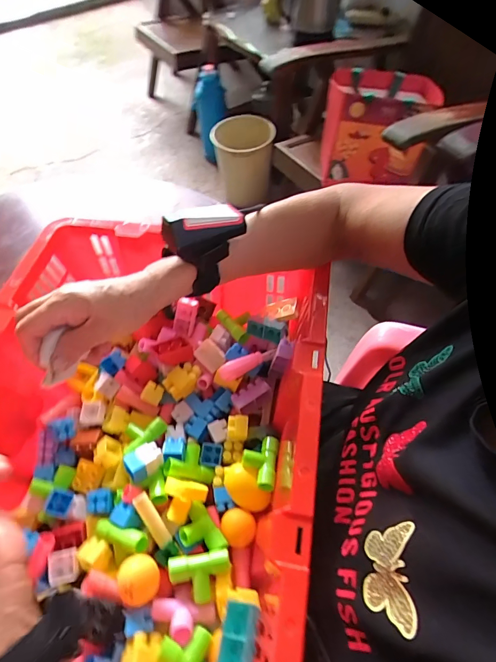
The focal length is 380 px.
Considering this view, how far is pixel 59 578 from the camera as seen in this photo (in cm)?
37.2

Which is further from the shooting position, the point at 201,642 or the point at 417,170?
the point at 417,170

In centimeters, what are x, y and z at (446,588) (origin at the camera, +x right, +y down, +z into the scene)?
(9.9, 12.9, 19.1)

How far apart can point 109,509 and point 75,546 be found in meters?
0.04

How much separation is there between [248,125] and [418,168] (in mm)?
612

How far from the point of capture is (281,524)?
0.29 meters

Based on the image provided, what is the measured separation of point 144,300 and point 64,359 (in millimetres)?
83

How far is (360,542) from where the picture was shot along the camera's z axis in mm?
264

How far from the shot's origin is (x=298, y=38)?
1209mm

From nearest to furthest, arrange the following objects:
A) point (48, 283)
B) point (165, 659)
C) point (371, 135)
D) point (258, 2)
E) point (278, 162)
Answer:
point (165, 659), point (48, 283), point (371, 135), point (278, 162), point (258, 2)

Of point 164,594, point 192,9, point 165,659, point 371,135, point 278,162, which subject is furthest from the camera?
point 192,9

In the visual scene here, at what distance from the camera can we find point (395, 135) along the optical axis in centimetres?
78.2

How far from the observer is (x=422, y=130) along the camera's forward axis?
2.543ft

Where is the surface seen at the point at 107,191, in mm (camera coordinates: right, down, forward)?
(-622, -619, 1690)

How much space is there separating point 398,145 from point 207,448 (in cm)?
70.5

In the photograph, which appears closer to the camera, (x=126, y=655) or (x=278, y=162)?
(x=126, y=655)

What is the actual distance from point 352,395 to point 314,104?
1.05 meters

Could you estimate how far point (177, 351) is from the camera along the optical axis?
1.542 feet

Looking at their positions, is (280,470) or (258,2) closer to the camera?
(280,470)

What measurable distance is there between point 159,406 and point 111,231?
0.740 feet

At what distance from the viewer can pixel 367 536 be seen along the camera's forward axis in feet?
0.85

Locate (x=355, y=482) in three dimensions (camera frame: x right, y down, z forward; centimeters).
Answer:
(8.8, 12.4, 31.4)

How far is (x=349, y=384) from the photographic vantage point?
59.1 centimetres
